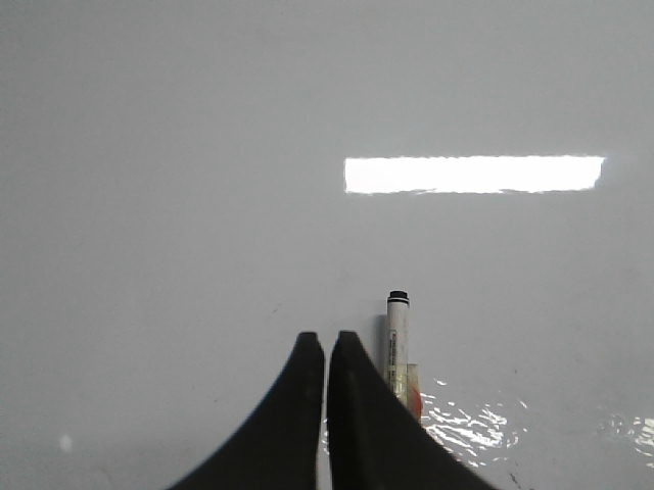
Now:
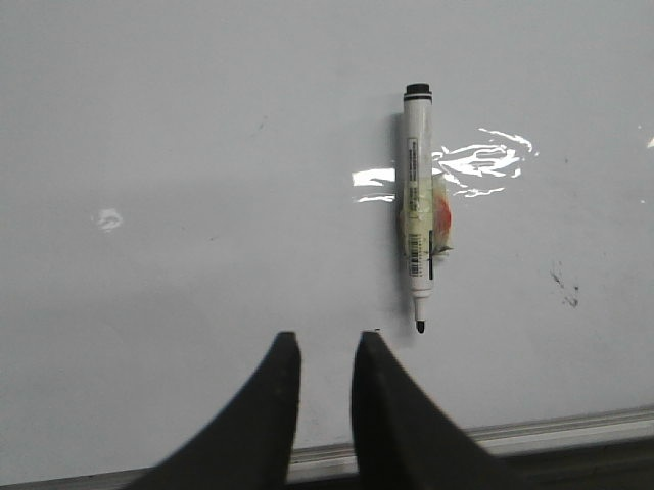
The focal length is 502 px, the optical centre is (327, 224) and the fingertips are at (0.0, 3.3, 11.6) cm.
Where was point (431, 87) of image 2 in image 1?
[409, 295]
